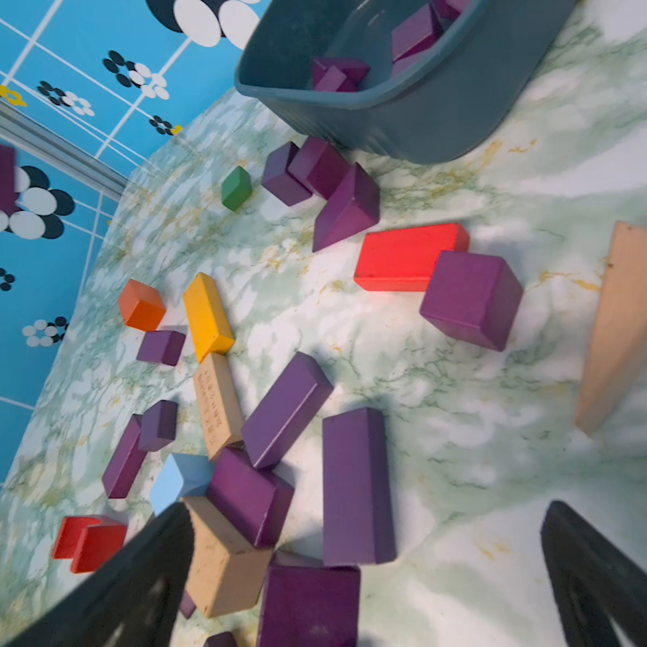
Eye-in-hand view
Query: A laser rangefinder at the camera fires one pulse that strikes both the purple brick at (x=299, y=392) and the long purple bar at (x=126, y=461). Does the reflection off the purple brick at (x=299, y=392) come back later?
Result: no
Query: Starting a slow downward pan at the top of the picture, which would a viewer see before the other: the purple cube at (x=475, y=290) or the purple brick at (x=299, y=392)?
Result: the purple cube
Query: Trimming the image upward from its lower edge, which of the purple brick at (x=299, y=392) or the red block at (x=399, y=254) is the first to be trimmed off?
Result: the purple brick
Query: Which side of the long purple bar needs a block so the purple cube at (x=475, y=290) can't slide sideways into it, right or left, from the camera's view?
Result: right
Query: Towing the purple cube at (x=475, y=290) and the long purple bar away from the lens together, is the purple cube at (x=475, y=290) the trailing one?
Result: yes
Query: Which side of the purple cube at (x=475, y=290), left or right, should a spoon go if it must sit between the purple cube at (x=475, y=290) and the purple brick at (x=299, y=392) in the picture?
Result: left
